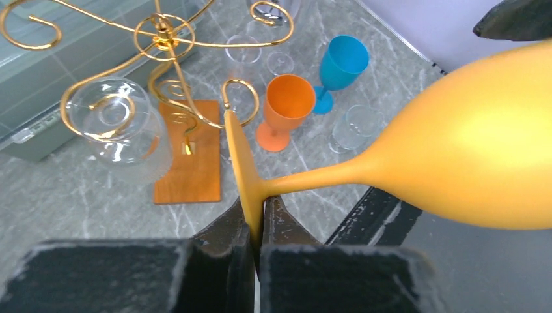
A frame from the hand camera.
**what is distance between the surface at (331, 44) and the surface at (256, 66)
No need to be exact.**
Roughly 16 cm.

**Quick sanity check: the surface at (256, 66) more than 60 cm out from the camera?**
No.

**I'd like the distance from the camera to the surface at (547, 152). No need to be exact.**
Roughly 9 cm.

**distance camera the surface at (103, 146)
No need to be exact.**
Roughly 22 cm.

